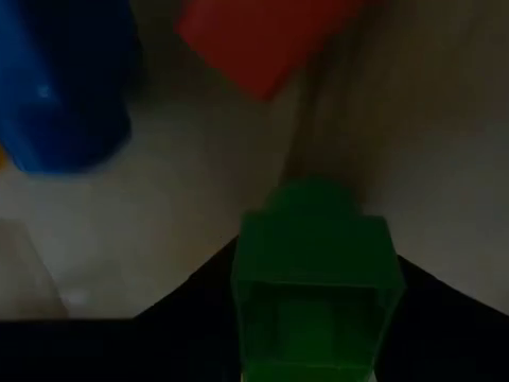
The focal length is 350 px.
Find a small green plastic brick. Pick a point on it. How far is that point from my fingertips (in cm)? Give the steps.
Where the fingertips would meet: at (307, 254), depth: about 11.0 cm
Small green plastic brick: at (318, 281), depth: about 6.8 cm
Ahead = object depth - fingertip depth = 6.8 - 11.0 = -4.2 cm
Right of the fingertips: about -0.2 cm
Down from the fingertips: about -0.2 cm
Distance = sqrt(ahead^2 + right^2 + down^2) = sqrt((-4.2)^2 + (-0.2)^2 + (-0.2)^2) = 4.2 cm
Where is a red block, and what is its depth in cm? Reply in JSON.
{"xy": [255, 37], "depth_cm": 6.9}
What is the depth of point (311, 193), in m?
0.091
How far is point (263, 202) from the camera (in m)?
0.114
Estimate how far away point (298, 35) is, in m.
0.069
